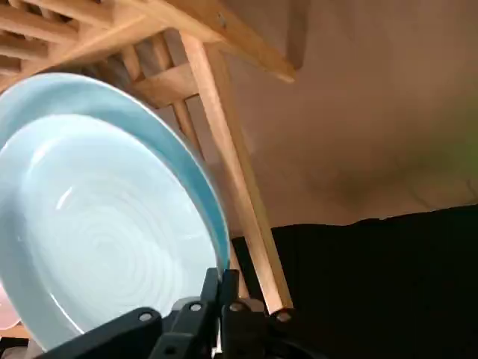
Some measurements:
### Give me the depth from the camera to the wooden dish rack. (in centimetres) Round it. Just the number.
12

